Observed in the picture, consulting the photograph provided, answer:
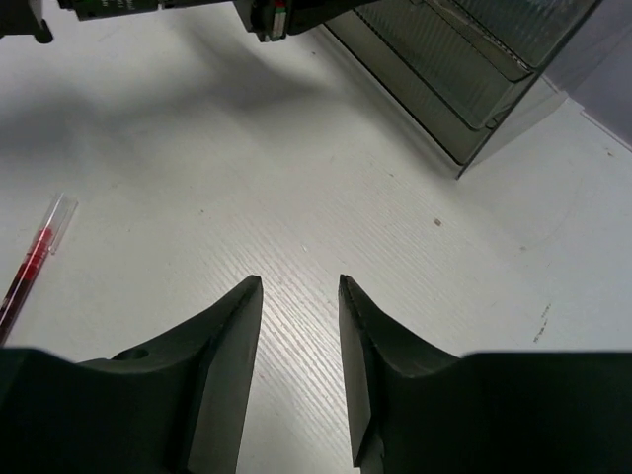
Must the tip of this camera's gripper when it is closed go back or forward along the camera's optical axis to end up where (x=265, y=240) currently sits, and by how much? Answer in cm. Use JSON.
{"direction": "forward", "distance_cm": 14.2}

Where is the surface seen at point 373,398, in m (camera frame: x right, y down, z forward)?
(0.010, 0.028, 0.069)

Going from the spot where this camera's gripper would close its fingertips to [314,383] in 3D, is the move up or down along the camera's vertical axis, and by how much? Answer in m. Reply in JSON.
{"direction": "down", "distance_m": 0.076}

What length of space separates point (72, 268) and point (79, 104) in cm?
14.9

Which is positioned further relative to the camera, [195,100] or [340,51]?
[340,51]

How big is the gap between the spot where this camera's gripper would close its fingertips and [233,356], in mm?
54

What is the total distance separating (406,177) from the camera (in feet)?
1.09

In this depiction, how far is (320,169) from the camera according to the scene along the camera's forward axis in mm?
324

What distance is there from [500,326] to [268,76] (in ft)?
0.96

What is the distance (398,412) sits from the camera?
51 millimetres

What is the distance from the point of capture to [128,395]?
0.152ft

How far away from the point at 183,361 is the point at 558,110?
1.464 ft

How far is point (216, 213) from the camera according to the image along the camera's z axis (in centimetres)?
29.5

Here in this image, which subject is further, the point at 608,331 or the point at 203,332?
the point at 608,331

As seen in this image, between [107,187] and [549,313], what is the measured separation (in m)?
0.35

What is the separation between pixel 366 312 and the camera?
107mm

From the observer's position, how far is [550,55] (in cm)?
23.9

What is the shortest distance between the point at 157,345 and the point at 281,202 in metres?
0.23

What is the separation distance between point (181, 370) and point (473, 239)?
293mm

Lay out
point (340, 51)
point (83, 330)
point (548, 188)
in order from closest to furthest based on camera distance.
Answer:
point (83, 330), point (548, 188), point (340, 51)

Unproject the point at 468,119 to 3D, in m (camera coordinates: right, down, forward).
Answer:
(0.123, -0.100, 0.311)

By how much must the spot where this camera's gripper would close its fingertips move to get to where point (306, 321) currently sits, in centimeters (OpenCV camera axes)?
(0.0, 3.8, 12.0)

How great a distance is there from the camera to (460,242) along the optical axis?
31.1 cm

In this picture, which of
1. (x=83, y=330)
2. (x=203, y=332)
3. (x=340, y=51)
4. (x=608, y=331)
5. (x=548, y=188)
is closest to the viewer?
(x=203, y=332)

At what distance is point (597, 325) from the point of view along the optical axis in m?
0.29

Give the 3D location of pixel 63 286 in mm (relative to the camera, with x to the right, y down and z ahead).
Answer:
(-171, 30, 259)
